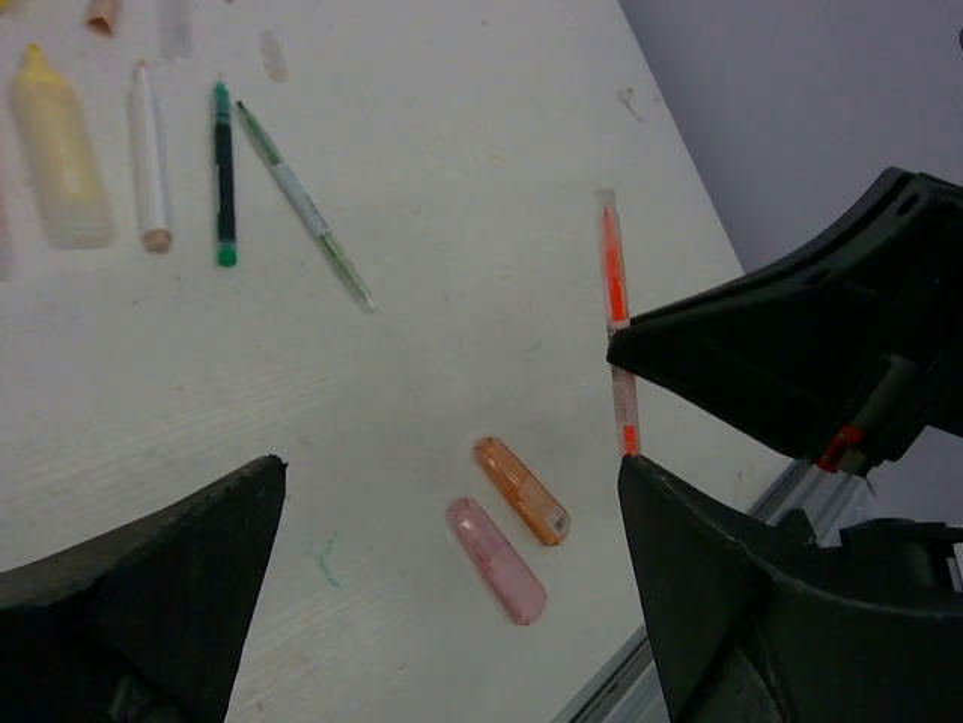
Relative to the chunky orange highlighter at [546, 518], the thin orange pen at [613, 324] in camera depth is closer.
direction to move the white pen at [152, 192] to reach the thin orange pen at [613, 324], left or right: right
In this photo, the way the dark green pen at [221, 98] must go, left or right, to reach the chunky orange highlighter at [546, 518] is right.
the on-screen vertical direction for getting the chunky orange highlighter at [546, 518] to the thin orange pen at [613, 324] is up
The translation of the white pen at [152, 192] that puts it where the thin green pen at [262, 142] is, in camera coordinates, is 0.035 m to the right, 0.045 m up and 0.053 m forward.
